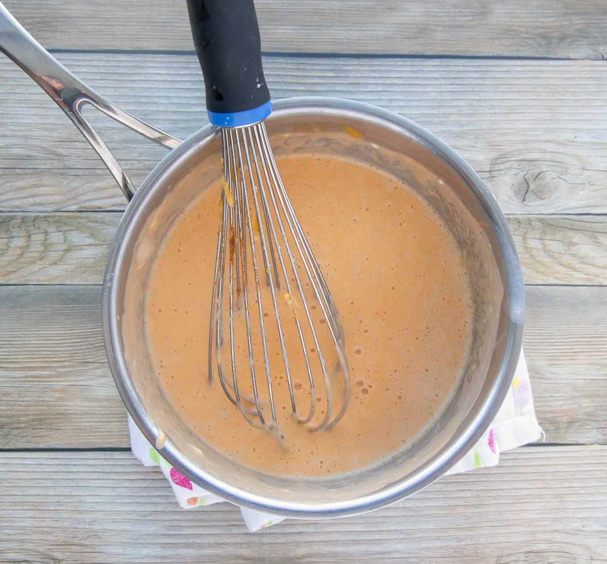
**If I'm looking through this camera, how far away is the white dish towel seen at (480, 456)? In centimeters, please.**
Somewhere near 44.4 cm.

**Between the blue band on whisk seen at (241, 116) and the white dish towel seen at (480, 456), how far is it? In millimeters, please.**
They're about 226 mm apart.

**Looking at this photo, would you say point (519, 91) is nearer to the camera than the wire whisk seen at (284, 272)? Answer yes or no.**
no

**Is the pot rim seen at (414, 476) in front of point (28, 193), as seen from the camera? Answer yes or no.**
yes

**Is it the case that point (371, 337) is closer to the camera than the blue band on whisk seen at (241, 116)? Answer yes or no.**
no

